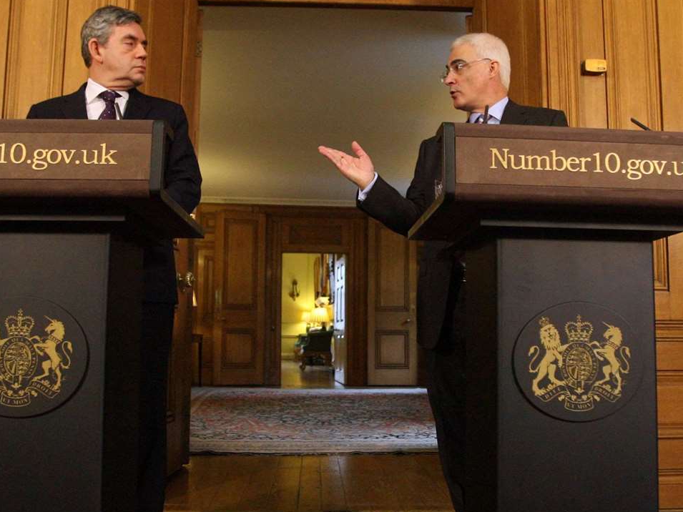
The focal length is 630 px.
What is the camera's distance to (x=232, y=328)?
30.6 feet

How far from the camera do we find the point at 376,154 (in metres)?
7.93

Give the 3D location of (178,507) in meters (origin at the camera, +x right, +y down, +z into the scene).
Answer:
(-0.61, 0.93, 2.28)

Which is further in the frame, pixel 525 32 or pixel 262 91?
pixel 262 91

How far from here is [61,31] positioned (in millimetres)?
2518

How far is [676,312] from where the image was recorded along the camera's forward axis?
8.22 feet

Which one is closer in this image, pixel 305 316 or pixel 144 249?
pixel 144 249

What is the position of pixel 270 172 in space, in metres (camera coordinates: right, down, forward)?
(-0.96, -1.10, 8.60)

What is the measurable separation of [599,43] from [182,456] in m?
2.56

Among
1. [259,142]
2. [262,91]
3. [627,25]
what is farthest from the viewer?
[259,142]

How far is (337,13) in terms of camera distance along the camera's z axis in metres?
4.58

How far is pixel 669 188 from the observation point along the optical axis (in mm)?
1071

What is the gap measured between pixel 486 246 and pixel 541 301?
0.48 feet

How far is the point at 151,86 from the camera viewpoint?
2571 mm

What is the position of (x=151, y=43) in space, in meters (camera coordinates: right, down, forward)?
(-0.78, -0.86, 2.64)

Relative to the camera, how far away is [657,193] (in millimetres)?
1067

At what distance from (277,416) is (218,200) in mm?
4971

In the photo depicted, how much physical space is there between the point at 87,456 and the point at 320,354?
12945 mm

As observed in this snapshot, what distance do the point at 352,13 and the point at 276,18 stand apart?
55cm

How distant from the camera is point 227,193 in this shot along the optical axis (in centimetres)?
957

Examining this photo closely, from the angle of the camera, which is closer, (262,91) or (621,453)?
(621,453)

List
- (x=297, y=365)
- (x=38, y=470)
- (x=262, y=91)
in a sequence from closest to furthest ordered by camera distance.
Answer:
(x=38, y=470) < (x=262, y=91) < (x=297, y=365)

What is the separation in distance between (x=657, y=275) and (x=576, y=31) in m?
1.03
